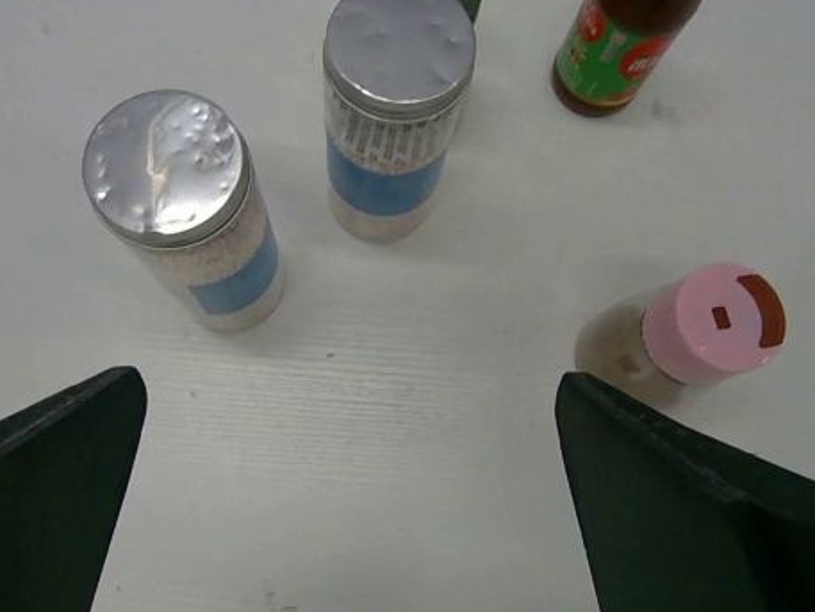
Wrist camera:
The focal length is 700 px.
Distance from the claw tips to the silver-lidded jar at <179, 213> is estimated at 116 mm.
